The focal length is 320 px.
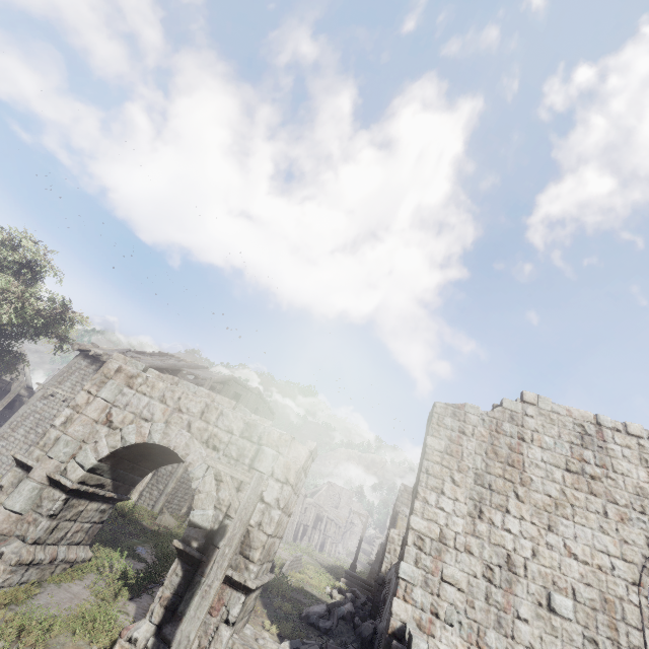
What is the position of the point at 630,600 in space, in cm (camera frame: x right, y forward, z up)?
(700, 743, -632)

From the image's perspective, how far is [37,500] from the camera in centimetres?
879

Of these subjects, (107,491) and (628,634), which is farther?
(107,491)

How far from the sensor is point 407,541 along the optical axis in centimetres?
818

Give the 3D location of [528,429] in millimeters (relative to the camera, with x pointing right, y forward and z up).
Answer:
(6125, 9727, -3146)

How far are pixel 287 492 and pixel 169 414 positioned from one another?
439 cm

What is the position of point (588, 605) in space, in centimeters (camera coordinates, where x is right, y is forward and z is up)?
(604, 742, -644)

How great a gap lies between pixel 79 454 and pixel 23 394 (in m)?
29.5

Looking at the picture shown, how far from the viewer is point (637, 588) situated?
24.7 ft

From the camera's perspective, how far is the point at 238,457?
9.34 metres

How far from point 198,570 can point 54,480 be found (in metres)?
4.84

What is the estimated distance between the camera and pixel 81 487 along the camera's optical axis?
909cm

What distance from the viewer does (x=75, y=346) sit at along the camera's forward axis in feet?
65.1

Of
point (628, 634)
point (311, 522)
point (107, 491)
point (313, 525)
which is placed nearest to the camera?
point (628, 634)

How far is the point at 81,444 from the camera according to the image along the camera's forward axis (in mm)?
9609

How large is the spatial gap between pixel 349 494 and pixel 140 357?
189ft

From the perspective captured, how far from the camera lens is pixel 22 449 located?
16.6 m

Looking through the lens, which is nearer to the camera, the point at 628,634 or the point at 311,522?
the point at 628,634

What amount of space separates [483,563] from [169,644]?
7.33m

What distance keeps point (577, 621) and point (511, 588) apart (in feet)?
4.50

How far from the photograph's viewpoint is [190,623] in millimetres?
5809

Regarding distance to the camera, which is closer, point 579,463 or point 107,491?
point 579,463

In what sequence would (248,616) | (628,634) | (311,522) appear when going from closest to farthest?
(628,634) < (248,616) < (311,522)
